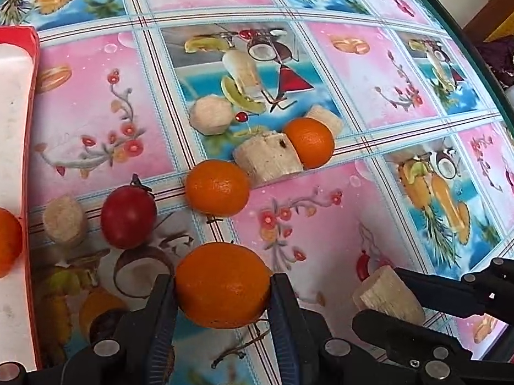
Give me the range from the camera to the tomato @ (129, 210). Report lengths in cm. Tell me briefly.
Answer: The tomato @ (129, 210) appears at a camera distance of 16.6 cm.
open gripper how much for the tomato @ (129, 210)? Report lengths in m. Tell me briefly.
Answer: The estimated width of the tomato @ (129, 210) is 0.032 m.
